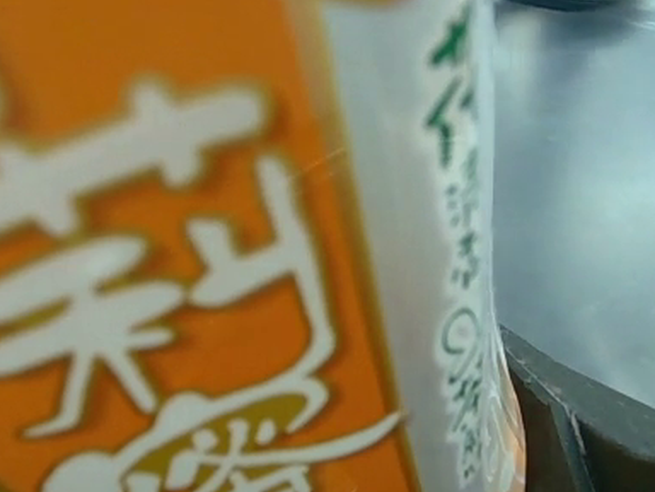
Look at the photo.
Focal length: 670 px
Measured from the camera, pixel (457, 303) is 7.1 cm away.
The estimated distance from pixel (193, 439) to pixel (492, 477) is 4.1 cm.
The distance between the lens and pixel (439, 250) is 6.7 cm.
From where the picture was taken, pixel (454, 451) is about 7.8 cm away.
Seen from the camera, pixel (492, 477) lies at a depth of 8.5 cm.
